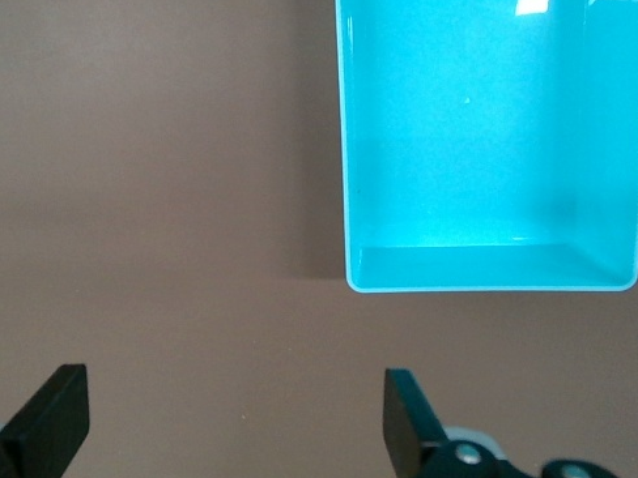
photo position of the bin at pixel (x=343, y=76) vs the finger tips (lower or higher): Higher
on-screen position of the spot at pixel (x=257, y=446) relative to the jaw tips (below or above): Below
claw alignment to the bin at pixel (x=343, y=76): Right: 7.1 cm and up: 12.8 cm
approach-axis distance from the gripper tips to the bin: 27.0 cm
